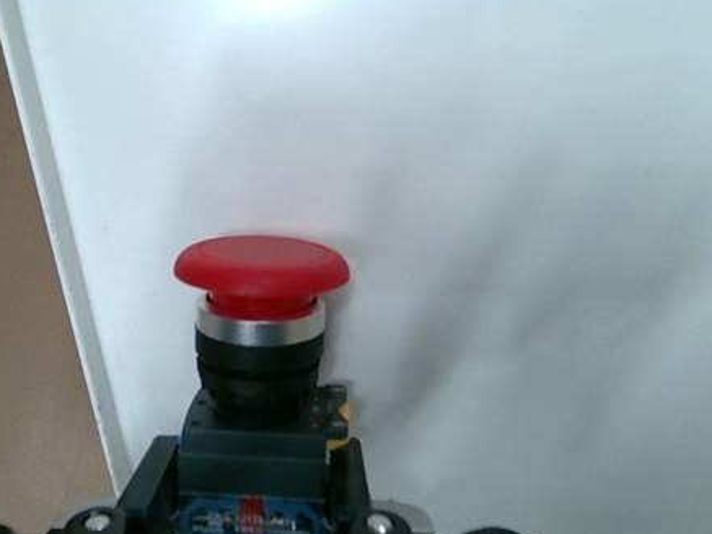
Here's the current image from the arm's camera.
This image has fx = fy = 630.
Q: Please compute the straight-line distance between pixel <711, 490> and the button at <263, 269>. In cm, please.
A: 13.3 cm.
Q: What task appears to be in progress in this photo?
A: No task can be determined with certainty, as nothing is seen touching or operating any object in the view.
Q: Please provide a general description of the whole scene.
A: A red mushroom-shaped push button with a silver collar and a black body stands at the lower left of the view, with dark hardware and bolts around its base. Behind it is a plain white surface with soft shadows, and a strip of brown is visible along the left edge.
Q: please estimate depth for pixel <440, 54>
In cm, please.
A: 14.3 cm.
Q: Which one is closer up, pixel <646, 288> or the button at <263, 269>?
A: The button at <263, 269>.
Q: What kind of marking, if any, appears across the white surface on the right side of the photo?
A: Soft, blurry grey shadows streak diagonally across the white surface.
